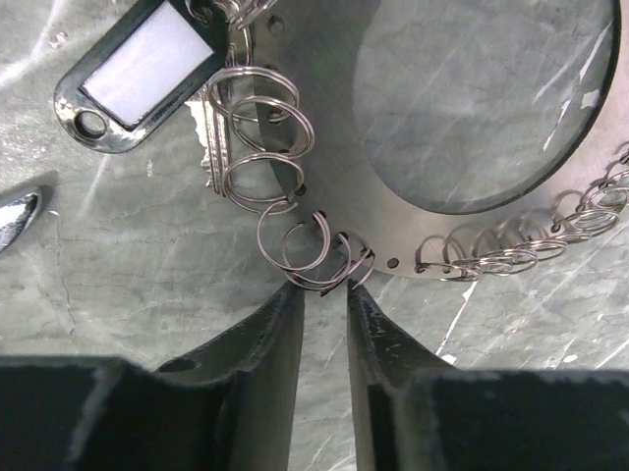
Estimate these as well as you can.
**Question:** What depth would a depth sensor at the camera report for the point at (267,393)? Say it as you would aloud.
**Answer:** Nine centimetres

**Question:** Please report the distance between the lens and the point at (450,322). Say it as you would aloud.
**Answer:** Eighteen centimetres

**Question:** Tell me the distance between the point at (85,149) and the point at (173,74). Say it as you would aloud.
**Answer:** Three centimetres

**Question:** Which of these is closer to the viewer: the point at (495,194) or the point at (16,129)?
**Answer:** The point at (16,129)

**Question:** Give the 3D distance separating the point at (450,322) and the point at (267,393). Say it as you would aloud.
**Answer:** Eleven centimetres

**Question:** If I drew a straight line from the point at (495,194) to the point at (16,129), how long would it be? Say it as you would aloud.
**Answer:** Fifteen centimetres

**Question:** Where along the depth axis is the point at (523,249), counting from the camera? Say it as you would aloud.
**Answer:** Sixteen centimetres

